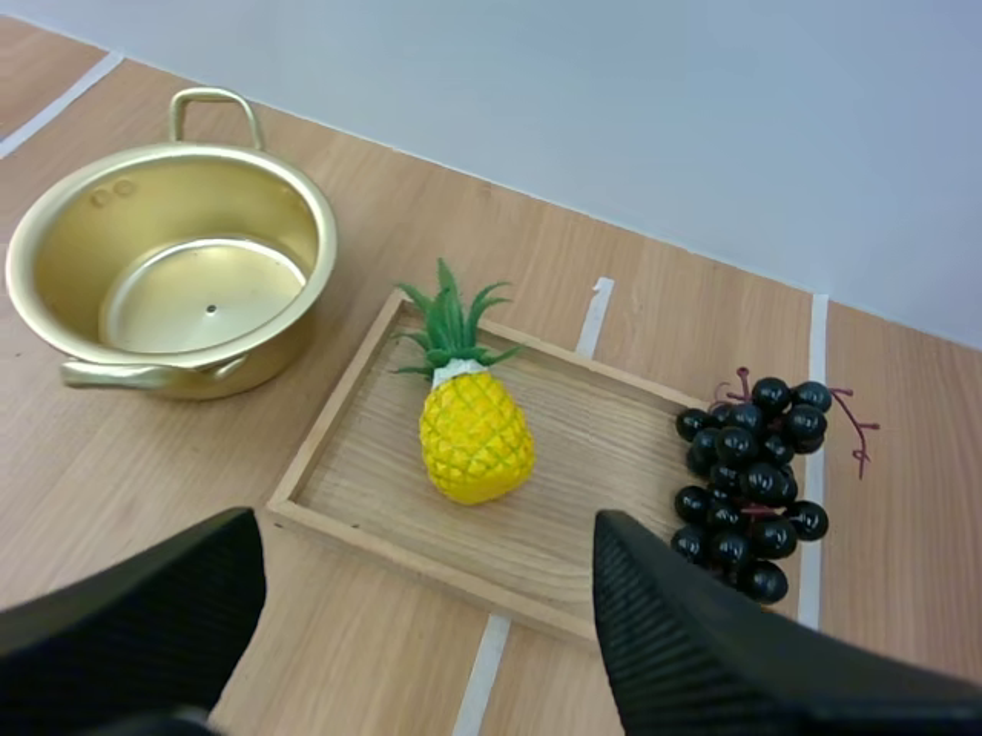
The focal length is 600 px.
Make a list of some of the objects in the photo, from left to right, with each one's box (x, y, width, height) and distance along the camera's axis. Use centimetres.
1. gold metal pot: [6, 87, 330, 312], 39.0 cm
2. wooden tray: [269, 293, 432, 349], 36.7 cm
3. yellow toy pineapple: [397, 259, 137, 245], 29.2 cm
4. black grape bunch: [671, 368, 170, 236], 30.8 cm

